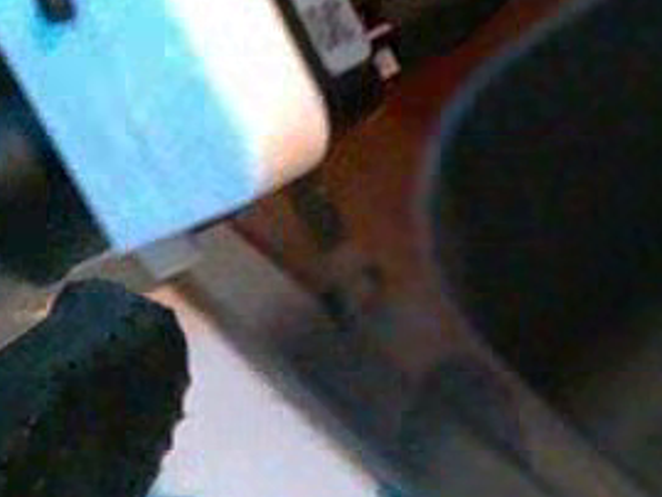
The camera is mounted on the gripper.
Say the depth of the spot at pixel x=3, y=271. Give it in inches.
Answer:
7.1
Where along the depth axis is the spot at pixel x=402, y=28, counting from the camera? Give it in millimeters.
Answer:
180
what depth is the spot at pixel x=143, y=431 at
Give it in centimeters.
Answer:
9.4
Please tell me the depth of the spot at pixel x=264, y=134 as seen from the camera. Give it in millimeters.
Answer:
122
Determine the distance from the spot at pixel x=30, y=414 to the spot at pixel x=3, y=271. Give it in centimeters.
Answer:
11.1
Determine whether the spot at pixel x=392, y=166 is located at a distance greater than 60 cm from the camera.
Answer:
nope
